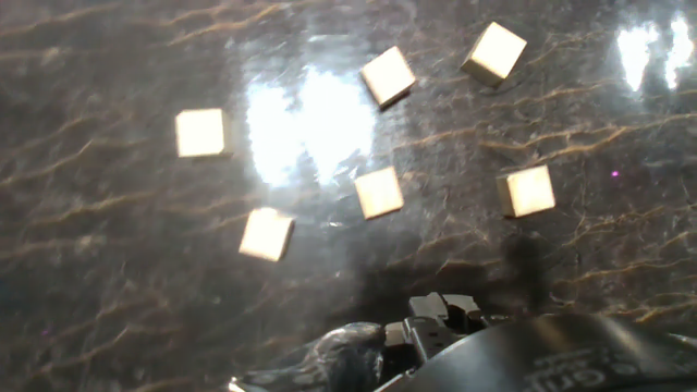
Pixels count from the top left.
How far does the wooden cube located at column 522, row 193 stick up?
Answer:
Roughly 3cm.
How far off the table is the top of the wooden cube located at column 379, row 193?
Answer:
Roughly 3cm.
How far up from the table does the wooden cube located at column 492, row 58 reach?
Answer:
Roughly 3cm.
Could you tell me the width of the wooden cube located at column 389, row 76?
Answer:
Roughly 3cm.
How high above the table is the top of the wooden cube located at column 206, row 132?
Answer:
Roughly 3cm.
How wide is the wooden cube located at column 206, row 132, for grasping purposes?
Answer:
Roughly 4cm.
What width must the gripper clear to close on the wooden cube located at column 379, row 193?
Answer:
Roughly 3cm.
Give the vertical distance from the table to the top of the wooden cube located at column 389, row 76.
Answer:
Roughly 3cm.
